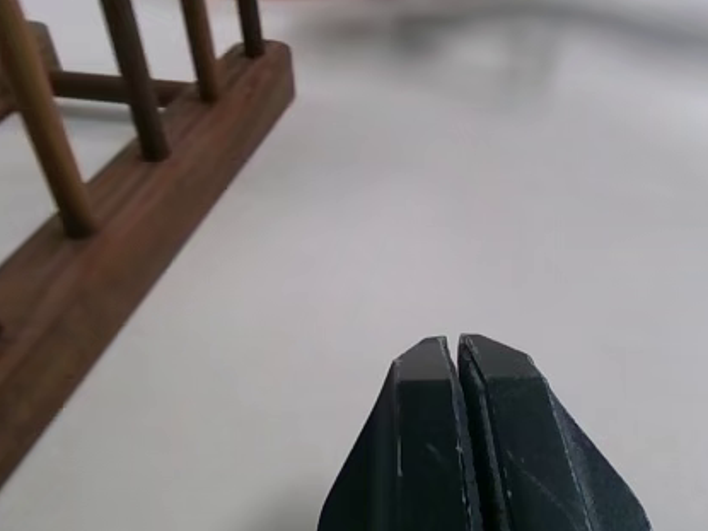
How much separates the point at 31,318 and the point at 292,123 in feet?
0.414

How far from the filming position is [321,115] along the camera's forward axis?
249 mm

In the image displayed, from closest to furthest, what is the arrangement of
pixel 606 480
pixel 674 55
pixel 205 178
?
pixel 606 480
pixel 205 178
pixel 674 55

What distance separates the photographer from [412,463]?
66 mm

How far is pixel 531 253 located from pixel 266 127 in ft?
0.345

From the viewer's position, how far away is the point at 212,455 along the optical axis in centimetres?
13.7

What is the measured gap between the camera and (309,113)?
25.0cm

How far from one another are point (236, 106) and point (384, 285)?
8.7 cm

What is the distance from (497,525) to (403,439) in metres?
0.013

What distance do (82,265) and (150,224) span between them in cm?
2.5

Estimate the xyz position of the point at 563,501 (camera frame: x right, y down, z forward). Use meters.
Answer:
(0.020, 0.022, 0.061)

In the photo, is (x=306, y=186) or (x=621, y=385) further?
(x=306, y=186)

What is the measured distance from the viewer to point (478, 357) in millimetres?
81

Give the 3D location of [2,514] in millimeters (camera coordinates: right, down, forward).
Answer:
(-66, 47, 128)

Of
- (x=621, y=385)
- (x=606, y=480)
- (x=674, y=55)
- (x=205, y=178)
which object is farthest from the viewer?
(x=674, y=55)

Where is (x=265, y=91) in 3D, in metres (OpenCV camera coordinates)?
(-0.030, -0.060, 0.236)

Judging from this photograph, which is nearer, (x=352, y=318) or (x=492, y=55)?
(x=352, y=318)

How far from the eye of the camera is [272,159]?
0.227 m

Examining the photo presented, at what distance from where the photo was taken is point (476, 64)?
0.279 metres

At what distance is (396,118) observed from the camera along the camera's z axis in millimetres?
245

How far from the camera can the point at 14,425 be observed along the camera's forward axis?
0.136 m
